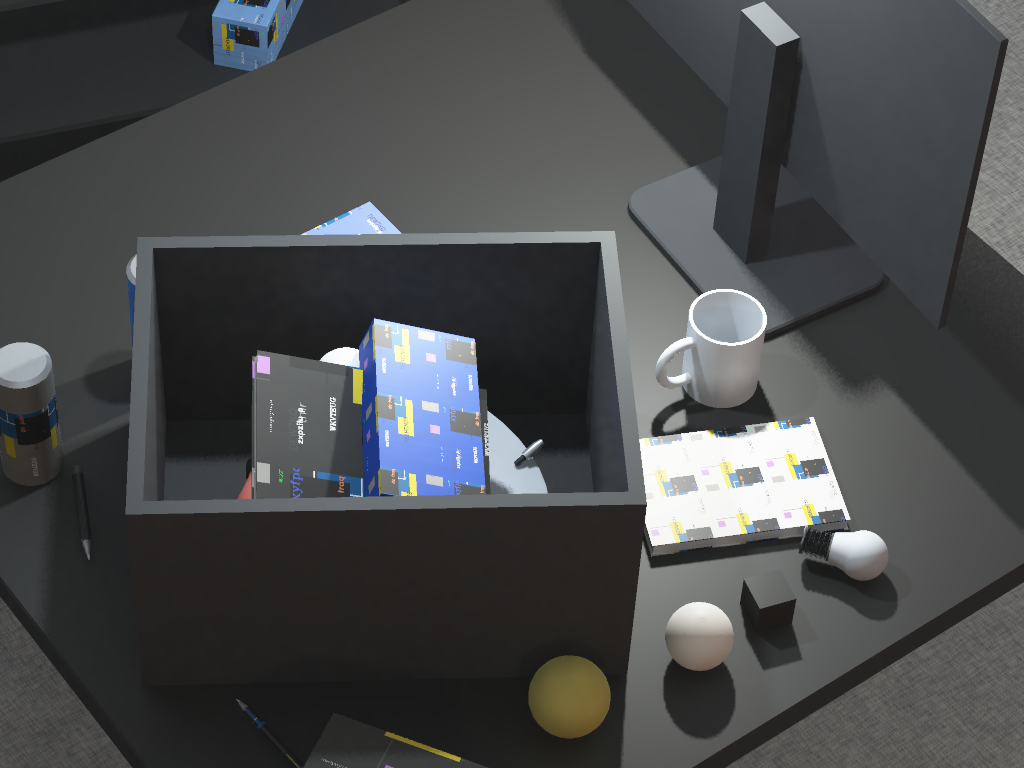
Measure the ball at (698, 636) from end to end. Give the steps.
True span: about 5.6 cm
Opposite edges: (675, 660), (723, 612)
Span in pixels = sqrt((723 - 675)^2 + (660 - 612)^2) = 68 px
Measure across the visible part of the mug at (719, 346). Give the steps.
True span: about 10.6 cm
Opposite edges: (696, 399), (743, 292)
Span in pixels = sqrt((743 - 696)^2 + (399 - 292)^2) = 117 px
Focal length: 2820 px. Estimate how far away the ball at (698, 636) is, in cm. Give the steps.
Depth = focal length * true span / span in pixels = 2820 * 5.6 / 68 = 232.2 cm
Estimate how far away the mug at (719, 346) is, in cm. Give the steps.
Depth = focal length * true span / span in pixels = 2820 * 10.6 / 117 = 255.5 cm
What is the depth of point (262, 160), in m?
2.74
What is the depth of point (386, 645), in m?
2.29
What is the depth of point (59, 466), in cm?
245.1
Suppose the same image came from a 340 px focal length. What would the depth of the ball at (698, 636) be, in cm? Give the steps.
Depth = focal length * true span / span in pixels = 340 * 5.6 / 68 = 28.0 cm
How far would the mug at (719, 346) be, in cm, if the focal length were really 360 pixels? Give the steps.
Depth = focal length * true span / span in pixels = 360 * 10.6 / 117 = 32.6 cm
